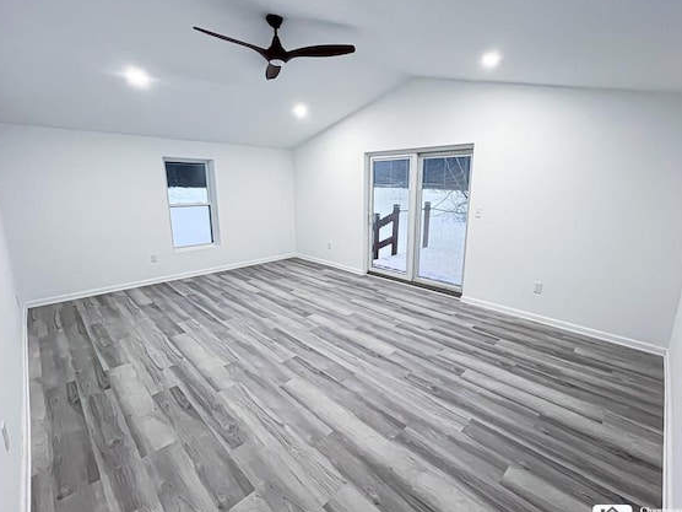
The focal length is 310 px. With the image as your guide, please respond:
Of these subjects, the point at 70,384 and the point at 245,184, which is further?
the point at 245,184

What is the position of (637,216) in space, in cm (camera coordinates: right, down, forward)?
(260, -35, 260)

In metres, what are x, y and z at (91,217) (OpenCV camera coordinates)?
(-3.23, -0.50, 4.26)

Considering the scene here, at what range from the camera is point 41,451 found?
187 centimetres

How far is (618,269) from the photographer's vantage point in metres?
2.75

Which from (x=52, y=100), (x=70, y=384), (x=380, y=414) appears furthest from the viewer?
(x=52, y=100)

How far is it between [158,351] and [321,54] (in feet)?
9.46

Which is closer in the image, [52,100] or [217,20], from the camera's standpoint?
[217,20]

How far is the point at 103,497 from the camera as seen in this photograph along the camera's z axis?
158cm

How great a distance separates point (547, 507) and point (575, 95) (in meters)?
3.22

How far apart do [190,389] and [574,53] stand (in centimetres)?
360

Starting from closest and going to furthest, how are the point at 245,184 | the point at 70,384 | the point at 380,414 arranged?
1. the point at 380,414
2. the point at 70,384
3. the point at 245,184

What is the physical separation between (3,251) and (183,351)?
168 centimetres

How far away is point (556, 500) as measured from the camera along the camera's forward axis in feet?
4.81

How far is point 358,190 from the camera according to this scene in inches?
194

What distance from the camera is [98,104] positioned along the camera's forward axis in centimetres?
352

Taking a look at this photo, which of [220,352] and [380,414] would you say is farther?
[220,352]

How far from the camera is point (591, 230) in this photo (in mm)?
2840

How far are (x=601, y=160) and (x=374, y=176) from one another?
2.85 m

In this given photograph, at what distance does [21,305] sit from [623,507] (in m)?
5.41

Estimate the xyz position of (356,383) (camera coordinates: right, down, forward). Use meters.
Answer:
(0.13, 0.95, 2.36)

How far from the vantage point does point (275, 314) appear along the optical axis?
3.61m

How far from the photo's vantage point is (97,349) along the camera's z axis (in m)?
2.95
